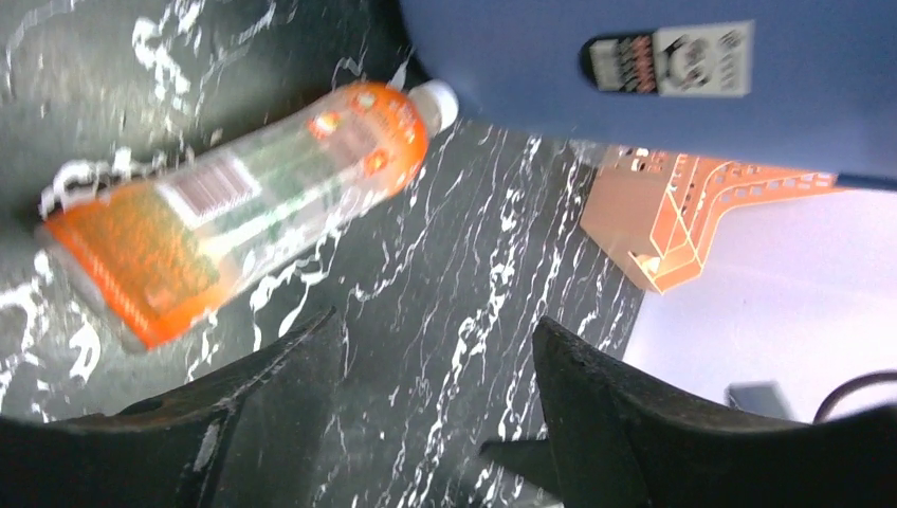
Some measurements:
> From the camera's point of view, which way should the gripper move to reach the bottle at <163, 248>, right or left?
left
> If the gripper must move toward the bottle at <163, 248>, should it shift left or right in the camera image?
left
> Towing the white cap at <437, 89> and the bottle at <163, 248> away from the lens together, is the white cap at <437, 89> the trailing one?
no
